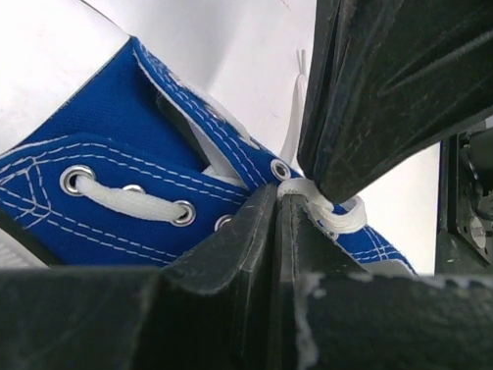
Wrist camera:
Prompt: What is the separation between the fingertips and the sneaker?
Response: about 2.7 inches

